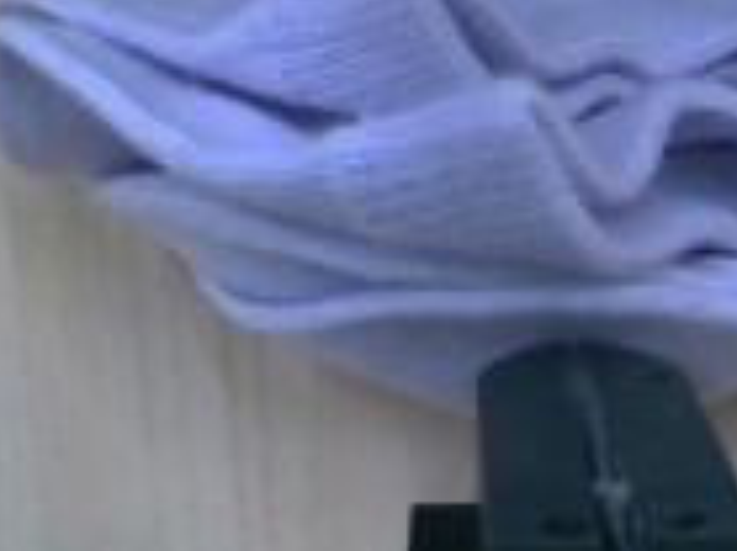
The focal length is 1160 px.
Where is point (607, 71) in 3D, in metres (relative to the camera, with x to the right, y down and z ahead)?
(0.020, -0.017, 0.097)

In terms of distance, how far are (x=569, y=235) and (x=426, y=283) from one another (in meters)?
0.013

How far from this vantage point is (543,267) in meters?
0.088

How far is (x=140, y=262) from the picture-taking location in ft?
0.437

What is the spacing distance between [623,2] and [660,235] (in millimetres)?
36

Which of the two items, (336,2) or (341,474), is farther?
(341,474)

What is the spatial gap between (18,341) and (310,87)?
0.178 feet

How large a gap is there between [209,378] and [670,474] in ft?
0.206

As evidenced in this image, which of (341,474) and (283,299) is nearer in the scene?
(283,299)

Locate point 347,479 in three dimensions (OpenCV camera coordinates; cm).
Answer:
(-0.2, 2.1, 11.7)

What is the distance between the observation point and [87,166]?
0.346 feet

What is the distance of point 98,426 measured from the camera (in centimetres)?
12.4

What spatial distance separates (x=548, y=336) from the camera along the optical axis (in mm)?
92

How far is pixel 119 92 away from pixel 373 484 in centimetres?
4.6

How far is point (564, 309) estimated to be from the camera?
8.9cm

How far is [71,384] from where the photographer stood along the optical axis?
0.416 ft

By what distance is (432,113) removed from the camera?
83mm

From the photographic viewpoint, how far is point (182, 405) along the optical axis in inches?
4.87

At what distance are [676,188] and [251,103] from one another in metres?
0.035

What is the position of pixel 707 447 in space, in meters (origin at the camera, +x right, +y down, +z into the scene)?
(0.023, 0.012, 0.076)
